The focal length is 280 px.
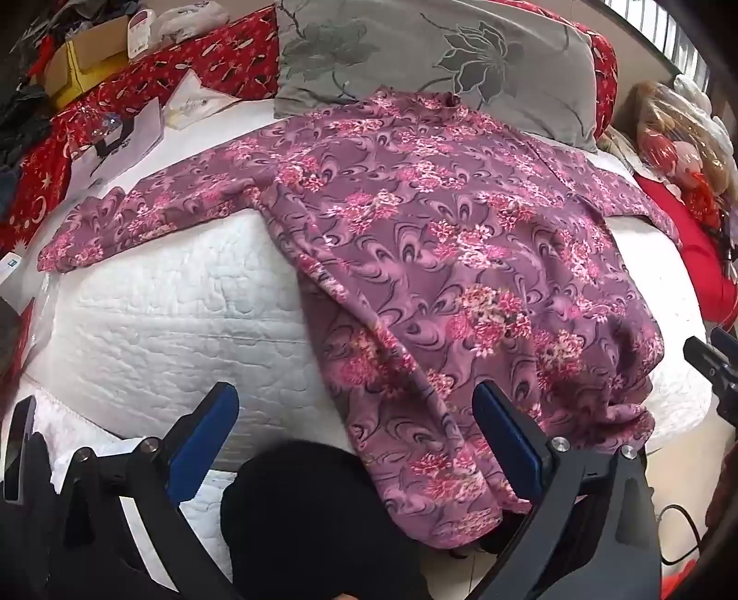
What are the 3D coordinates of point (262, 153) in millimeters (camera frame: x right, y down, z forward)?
(-123, -194, 318)

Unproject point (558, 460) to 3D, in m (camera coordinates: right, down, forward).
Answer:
(0.053, 0.042, 0.053)

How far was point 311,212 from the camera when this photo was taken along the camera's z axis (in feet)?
0.839

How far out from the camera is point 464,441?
0.176 meters

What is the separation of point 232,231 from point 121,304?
0.485 feet

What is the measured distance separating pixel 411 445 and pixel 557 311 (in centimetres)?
16.3

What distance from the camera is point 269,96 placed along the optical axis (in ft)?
1.610

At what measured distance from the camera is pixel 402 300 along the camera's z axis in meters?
0.213

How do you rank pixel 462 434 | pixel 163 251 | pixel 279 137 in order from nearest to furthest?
pixel 462 434 → pixel 163 251 → pixel 279 137

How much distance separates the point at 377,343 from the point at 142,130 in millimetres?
732

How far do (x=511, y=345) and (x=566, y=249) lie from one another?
0.483 feet

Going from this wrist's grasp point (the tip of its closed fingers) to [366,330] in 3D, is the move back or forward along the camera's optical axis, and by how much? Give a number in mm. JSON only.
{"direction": "forward", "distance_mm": 68}

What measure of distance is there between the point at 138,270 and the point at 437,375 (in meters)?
0.306

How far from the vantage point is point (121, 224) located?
10.10 inches

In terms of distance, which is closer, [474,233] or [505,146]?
[474,233]

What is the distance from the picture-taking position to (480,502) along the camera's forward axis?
161mm

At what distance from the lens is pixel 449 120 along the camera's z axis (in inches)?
13.84

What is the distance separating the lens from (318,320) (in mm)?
206

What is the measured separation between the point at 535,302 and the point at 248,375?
24.4 cm

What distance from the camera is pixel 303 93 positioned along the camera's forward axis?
39.3 centimetres

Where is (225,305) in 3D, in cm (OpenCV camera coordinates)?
(-10.8, 0.2, 21.6)

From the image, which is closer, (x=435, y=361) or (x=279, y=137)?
(x=435, y=361)

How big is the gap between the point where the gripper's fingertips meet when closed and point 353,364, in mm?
65

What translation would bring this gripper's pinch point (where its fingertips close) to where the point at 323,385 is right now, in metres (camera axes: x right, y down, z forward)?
(-0.025, 0.026, 0.073)

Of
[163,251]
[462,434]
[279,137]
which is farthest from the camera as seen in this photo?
[279,137]

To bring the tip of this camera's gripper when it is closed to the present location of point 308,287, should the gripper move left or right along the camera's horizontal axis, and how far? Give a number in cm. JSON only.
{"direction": "left", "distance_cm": 3.7}

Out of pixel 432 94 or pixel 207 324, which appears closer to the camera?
pixel 207 324
